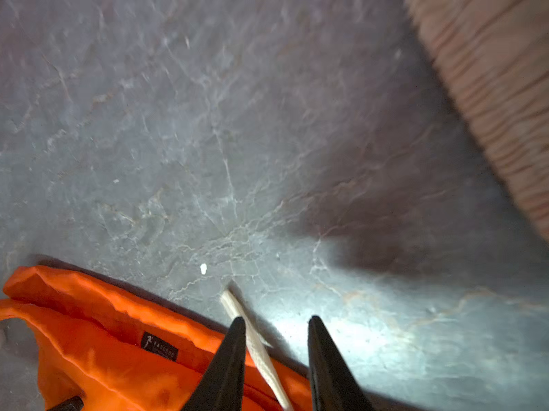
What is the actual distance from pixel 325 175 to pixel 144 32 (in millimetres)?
142

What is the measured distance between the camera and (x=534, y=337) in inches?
3.45

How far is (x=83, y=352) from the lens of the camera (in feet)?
0.607

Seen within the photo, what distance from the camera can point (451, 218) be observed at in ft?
0.301

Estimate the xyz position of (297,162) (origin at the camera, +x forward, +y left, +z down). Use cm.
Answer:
(11.5, -1.1, -2.0)

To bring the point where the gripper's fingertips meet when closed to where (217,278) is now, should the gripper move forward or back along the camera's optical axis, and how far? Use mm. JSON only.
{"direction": "forward", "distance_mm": 56}

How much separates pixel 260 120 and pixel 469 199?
96mm

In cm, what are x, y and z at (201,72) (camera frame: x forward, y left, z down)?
(12.9, 4.1, -7.1)

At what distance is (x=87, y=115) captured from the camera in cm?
18.2

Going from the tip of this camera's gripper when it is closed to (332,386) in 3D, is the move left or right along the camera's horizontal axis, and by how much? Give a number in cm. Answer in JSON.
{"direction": "right", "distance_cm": 1.7}

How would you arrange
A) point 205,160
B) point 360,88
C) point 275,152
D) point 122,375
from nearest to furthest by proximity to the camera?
point 360,88 → point 275,152 → point 205,160 → point 122,375

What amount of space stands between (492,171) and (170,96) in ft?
0.538

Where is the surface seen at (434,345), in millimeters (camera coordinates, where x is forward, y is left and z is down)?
(103, -70, 57)

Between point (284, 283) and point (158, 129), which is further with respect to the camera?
point (158, 129)

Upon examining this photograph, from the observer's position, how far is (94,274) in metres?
0.218

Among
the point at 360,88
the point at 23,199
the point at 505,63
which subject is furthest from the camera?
the point at 23,199

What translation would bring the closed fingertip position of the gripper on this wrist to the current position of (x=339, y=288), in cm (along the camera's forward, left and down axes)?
(2.1, -3.4, -1.0)

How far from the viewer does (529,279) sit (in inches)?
3.35

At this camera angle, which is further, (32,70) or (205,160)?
(32,70)

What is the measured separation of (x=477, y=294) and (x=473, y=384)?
0.038 m

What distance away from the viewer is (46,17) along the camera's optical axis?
0.603ft

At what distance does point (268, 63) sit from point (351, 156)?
2.33 inches

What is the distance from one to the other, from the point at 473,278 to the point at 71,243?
309 millimetres

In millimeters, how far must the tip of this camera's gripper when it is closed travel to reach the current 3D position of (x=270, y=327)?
48

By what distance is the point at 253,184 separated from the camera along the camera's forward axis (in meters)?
0.128

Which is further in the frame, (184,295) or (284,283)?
(184,295)

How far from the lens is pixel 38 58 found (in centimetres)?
19.8
